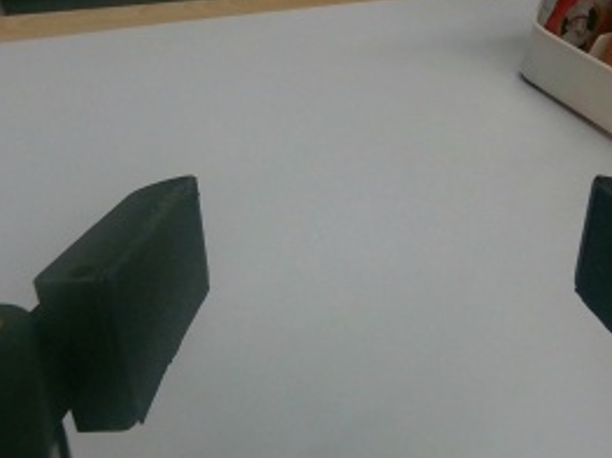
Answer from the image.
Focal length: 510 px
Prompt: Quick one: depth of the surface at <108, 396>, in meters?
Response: approx. 0.08 m

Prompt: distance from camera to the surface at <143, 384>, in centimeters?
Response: approx. 8 cm

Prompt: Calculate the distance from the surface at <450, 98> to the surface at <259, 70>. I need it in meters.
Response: approx. 0.15 m

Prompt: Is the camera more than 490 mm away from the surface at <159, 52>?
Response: no

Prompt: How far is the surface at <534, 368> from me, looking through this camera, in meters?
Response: approx. 0.23 m

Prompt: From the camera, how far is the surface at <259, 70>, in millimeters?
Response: approx. 384 mm

